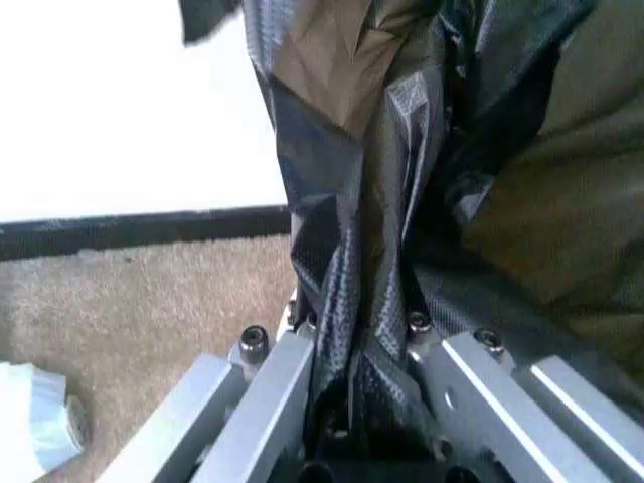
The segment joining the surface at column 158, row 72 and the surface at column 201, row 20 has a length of 5.2 inches.
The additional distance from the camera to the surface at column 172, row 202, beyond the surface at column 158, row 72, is 4.9 inches.
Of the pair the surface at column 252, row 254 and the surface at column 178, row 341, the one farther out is the surface at column 252, row 254.
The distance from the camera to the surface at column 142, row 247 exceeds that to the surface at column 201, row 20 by 10.3 inches.
